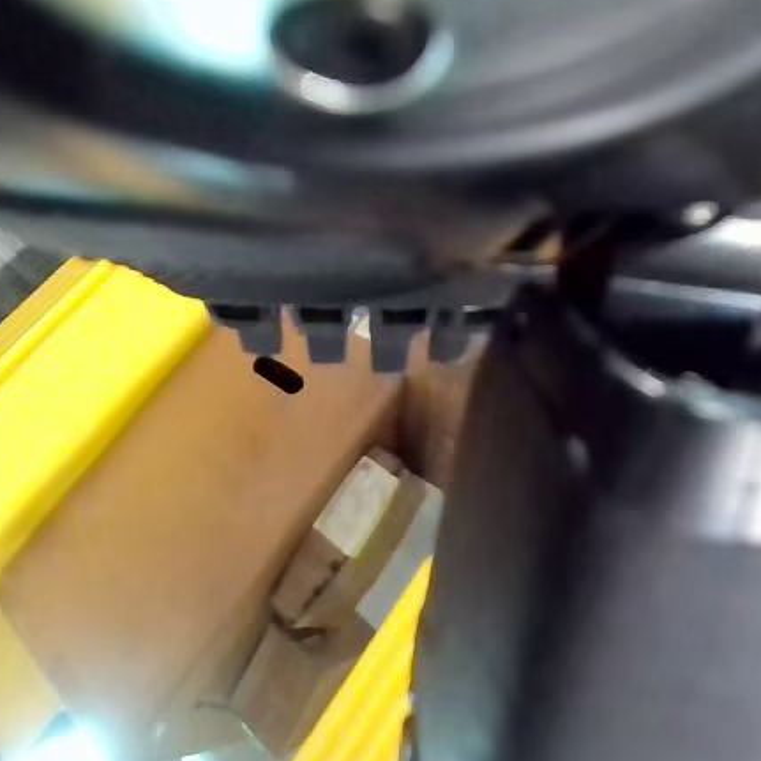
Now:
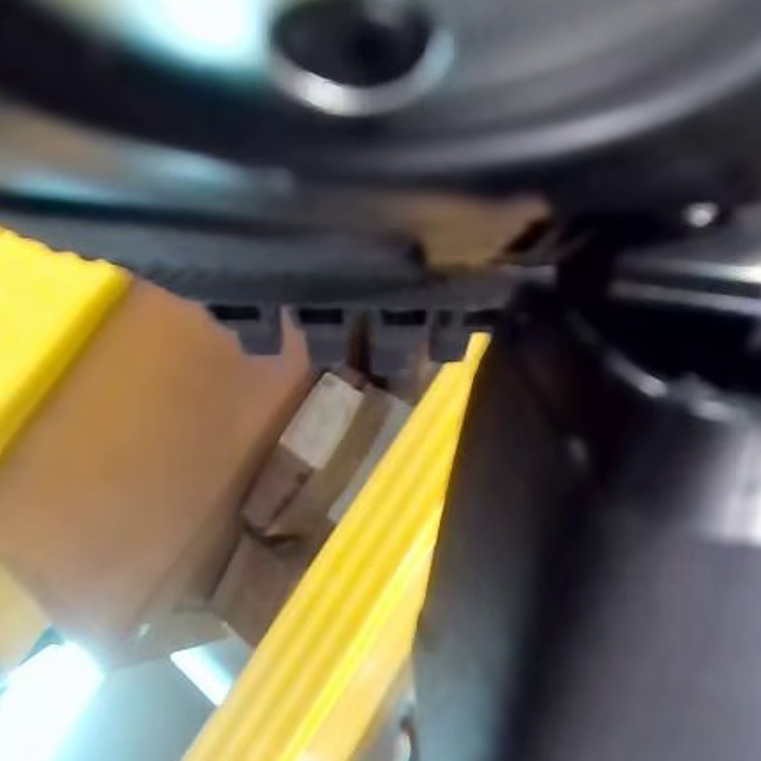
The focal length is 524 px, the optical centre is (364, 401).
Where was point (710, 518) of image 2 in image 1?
moved
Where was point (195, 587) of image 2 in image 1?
[217, 680]
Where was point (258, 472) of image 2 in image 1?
[291, 557]
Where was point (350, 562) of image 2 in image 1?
[396, 660]
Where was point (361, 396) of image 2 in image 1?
[396, 481]
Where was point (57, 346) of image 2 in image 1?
[104, 423]
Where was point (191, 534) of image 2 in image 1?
[219, 621]
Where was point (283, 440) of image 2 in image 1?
[317, 525]
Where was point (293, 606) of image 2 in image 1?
[335, 707]
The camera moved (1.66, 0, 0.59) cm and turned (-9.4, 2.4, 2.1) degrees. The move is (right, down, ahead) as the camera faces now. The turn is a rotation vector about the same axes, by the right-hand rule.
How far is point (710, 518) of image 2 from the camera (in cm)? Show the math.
In image 1: it moved, so can't triangulate
Estimated depth ≈ 3.8 cm
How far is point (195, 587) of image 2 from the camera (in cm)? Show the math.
In image 1: (217, 680)
Lens distortion: small
With the camera's turn undone = (217, 680) rotated by (9.4, -2.4, -2.1) degrees = (212, 585)
Parallax in x = 212 − 195 = 17 px
Pixels from centre = 212 − 364 = -152 px
Depth = (focal length × move right − pixels from centre × move ahead) ÷ parallax = (524 × 1.66 − (-152) × 0.59) ÷ 17 = (869.84 − (-89.68)) ÷ 17 = 959.52 ÷ 17 = 56.4 cm
